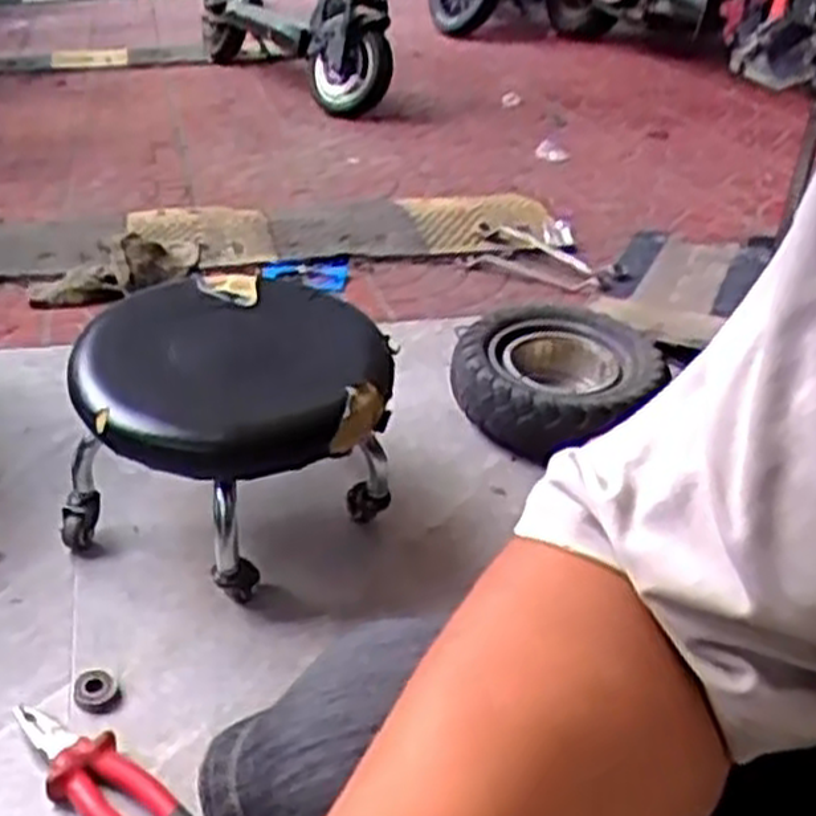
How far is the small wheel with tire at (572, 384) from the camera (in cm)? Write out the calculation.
Edges: (449, 375), (670, 377)
True size ≈ 27.3 cm
Apparent size = √((670 - 449)² + (377 - 375)²) = 221 px
Focal length ≈ 1020 px
Depth = focal length · true size / apparent size = 1020 · 27.3 / 221 = 126.0 cm
